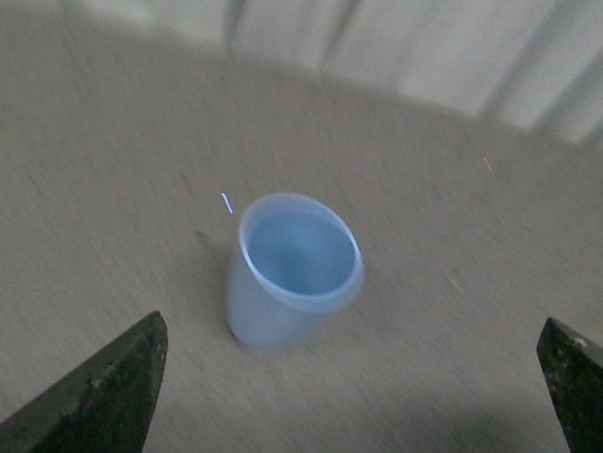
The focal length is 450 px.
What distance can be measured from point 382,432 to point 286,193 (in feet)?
0.78

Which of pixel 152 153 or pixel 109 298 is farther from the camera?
pixel 152 153

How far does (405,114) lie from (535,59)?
19.3cm

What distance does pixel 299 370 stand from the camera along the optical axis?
0.34 m

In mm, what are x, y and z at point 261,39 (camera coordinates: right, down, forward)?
(-50, -233, 574)

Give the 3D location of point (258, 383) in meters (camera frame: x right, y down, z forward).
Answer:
(-0.031, 0.114, 0.319)

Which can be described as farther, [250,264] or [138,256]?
[138,256]

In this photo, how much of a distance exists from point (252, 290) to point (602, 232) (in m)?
0.58

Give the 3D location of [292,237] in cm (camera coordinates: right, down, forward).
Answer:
(-0.6, 0.8, 31.6)

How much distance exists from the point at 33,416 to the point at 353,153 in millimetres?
493

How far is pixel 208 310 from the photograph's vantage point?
1.119 feet

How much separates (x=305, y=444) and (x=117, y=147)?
302 millimetres

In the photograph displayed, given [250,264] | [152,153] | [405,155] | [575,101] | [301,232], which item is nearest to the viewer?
[250,264]

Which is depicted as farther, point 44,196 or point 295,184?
point 295,184

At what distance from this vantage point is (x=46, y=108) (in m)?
0.41

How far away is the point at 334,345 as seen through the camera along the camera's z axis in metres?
0.36

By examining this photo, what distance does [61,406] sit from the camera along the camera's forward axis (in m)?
0.07

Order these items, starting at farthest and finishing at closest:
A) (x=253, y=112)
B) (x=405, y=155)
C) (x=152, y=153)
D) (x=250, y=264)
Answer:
(x=405, y=155) → (x=253, y=112) → (x=152, y=153) → (x=250, y=264)

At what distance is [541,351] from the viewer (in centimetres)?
9.9

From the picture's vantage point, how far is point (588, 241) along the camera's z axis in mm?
593

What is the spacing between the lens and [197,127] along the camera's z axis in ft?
1.54

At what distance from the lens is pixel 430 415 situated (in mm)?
350

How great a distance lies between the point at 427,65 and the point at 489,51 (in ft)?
0.27
